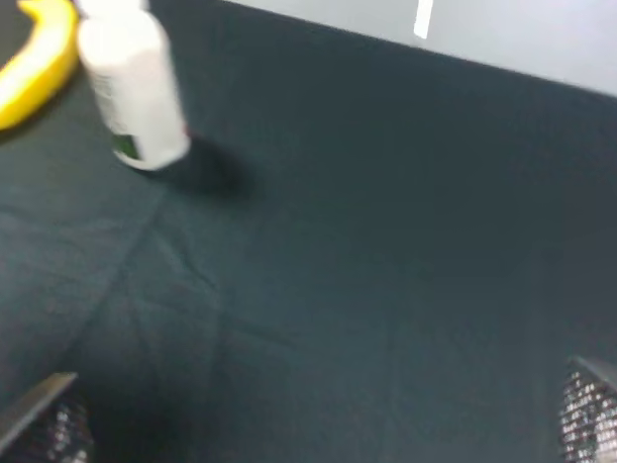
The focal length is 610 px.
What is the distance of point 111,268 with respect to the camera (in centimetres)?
44.1

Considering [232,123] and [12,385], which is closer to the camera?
[12,385]

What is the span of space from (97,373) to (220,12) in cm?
38.6

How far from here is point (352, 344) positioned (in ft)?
1.390

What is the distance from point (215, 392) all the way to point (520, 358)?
209 millimetres

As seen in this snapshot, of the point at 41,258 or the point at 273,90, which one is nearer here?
the point at 41,258

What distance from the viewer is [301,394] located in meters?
0.400

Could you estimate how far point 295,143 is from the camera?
530 mm

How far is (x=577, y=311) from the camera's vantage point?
1.481 feet

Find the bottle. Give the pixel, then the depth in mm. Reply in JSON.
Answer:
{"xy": [133, 87], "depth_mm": 421}

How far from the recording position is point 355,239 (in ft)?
1.562

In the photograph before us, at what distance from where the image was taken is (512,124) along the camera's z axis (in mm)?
563

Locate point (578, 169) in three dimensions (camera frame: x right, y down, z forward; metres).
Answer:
(0.233, -0.054, 0.536)

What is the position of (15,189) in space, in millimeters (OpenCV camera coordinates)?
(-225, -32, 476)

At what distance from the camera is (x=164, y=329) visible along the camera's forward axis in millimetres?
419

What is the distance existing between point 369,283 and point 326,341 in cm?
5.7

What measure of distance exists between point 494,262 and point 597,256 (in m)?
0.083

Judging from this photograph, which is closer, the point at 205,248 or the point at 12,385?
the point at 12,385
